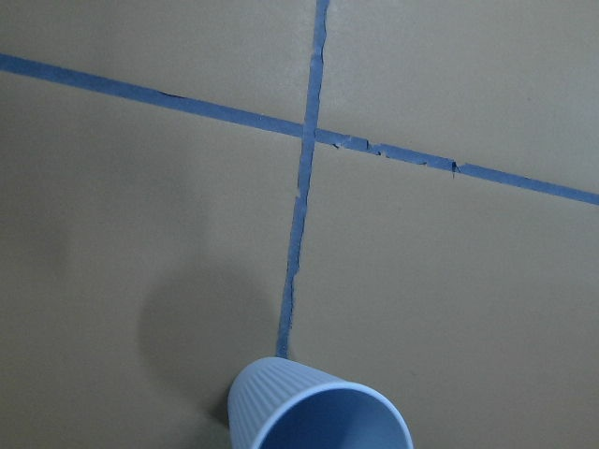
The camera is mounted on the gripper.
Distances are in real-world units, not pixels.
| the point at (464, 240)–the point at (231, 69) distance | 22.2 cm. |
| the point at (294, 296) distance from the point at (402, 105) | 17.0 cm. |
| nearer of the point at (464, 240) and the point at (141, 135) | The point at (141, 135). |
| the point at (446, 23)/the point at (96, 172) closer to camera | The point at (96, 172). |
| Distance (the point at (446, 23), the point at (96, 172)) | 29.1 cm. |
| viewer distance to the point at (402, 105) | 33.8 cm. |
